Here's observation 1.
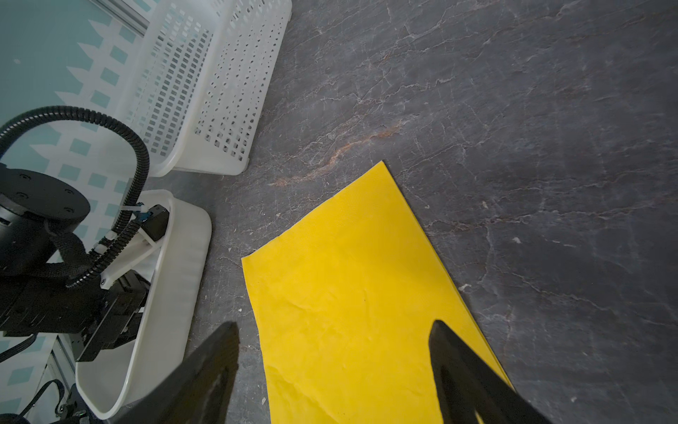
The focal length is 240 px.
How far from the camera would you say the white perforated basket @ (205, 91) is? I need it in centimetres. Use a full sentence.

Seen from the camera, the white perforated basket @ (205, 91) lies at a depth of 24.7 centimetres.

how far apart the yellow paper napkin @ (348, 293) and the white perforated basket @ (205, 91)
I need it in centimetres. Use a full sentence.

From the yellow paper napkin @ (348, 293) to the white perforated basket @ (205, 91) it is 23.8 centimetres.

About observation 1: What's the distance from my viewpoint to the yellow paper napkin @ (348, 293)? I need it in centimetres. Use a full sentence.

The yellow paper napkin @ (348, 293) sits 21.4 centimetres from the camera.

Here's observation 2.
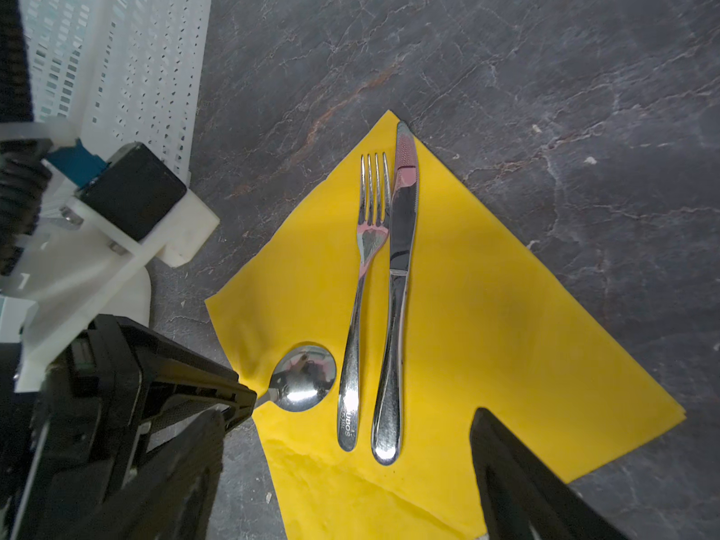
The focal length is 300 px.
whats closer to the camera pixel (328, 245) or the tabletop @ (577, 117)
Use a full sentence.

Checking pixel (328, 245) against the tabletop @ (577, 117), the one with less depth is the tabletop @ (577, 117).

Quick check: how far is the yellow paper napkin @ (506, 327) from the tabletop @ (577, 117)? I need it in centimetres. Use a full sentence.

Going straight from the yellow paper napkin @ (506, 327) to the tabletop @ (577, 117) covers 10.6 centimetres.

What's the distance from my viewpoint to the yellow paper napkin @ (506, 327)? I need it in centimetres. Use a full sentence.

Measured from the camera, the yellow paper napkin @ (506, 327) is 15.5 centimetres away.

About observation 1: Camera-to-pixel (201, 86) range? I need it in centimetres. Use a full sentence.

Relative to the camera, pixel (201, 86) sits at a depth of 24.0 centimetres.

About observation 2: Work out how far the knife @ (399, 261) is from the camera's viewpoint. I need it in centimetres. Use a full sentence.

The knife @ (399, 261) appears at a camera distance of 18.1 centimetres.

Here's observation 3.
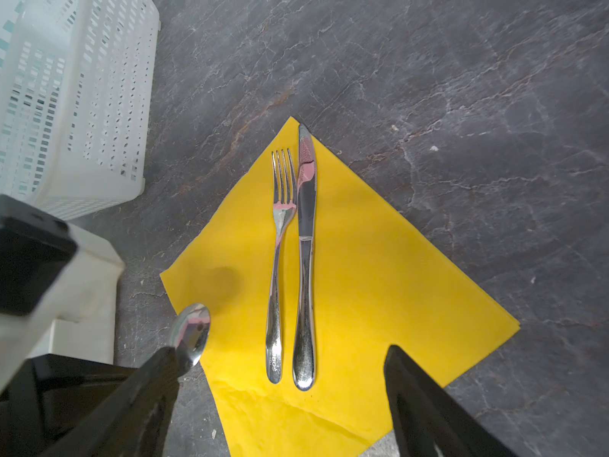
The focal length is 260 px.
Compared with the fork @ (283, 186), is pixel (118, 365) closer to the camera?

no

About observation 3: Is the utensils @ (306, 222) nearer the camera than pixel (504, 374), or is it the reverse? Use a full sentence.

Checking the utensils @ (306, 222) against pixel (504, 374), the one with less depth is pixel (504, 374).

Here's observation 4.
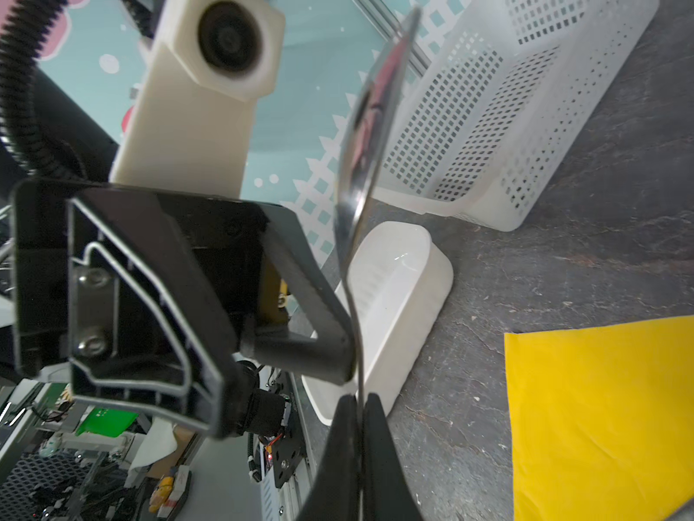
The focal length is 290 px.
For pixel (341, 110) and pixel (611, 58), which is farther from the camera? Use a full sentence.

Of pixel (341, 110) and pixel (611, 58), the more remote from the camera is pixel (341, 110).

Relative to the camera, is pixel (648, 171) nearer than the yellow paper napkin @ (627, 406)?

no

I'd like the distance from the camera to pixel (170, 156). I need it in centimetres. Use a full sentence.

Pixel (170, 156) is at a depth of 12.0 centimetres.

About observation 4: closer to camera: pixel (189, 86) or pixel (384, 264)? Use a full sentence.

Between pixel (189, 86) and pixel (384, 264), the one closer to the camera is pixel (189, 86).

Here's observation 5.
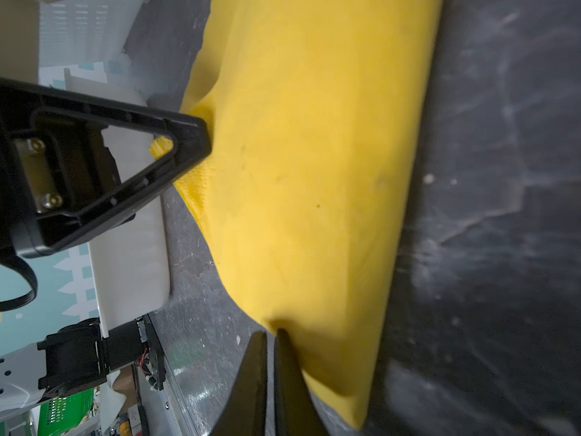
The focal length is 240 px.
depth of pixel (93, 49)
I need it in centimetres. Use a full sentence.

Measured from the camera, pixel (93, 49) is 25.1 centimetres away.

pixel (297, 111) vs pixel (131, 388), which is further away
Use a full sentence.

Seen from the camera, of pixel (297, 111) and pixel (131, 388) the further one is pixel (131, 388).

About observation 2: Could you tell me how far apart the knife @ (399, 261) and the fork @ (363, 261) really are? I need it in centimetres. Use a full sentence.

The distance separating the knife @ (399, 261) and the fork @ (363, 261) is roughly 2.4 centimetres.

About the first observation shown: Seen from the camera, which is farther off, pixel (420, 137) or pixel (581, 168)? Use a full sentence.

Comparing pixel (581, 168) and pixel (420, 137), the more distant object is pixel (420, 137).

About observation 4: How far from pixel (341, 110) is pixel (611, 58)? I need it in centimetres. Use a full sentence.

The Euclidean distance from pixel (611, 58) to pixel (341, 110) measures 55.1 centimetres.

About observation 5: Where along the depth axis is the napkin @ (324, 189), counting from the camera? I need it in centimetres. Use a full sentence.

The depth of the napkin @ (324, 189) is 6.4 centimetres.

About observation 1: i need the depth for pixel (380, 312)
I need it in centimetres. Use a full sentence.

Pixel (380, 312) lies at roughly 19.7 centimetres from the camera.

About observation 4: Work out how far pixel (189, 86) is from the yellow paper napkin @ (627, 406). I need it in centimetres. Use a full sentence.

distance from pixel (189, 86) to the yellow paper napkin @ (627, 406) is roughly 29.7 centimetres

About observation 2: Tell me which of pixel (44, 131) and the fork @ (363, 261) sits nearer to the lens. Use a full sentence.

The nearer to the camera, of pixel (44, 131) and the fork @ (363, 261), is pixel (44, 131).

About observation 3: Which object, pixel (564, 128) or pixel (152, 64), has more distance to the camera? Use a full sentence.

When pixel (564, 128) and pixel (152, 64) are compared by camera distance, the farther is pixel (152, 64).

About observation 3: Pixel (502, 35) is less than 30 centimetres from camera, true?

yes

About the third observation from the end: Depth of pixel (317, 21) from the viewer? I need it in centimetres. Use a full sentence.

Pixel (317, 21) is at a depth of 23.1 centimetres.

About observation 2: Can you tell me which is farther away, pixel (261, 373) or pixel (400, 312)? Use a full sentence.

Comparing pixel (261, 373) with pixel (400, 312), the object at greater depth is pixel (261, 373).

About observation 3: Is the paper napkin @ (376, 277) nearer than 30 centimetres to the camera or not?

yes

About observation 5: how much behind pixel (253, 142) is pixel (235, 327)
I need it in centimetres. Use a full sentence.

The distance from the camera to pixel (235, 327) exceeds that to pixel (253, 142) by 6.8 centimetres.

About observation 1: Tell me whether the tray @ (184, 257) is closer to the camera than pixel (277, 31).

yes

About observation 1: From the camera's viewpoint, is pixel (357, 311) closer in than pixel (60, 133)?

yes

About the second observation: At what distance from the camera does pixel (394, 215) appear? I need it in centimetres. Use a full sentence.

From the lens, pixel (394, 215) is about 18.7 centimetres away.

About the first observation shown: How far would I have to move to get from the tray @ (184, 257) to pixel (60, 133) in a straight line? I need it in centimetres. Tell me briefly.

Straight-line distance, the tray @ (184, 257) to pixel (60, 133): 53.3 centimetres.

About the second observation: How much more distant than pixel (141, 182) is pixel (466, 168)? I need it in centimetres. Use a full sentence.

Behind pixel (141, 182), at a greater camera distance, sits pixel (466, 168), by 5.7 centimetres.

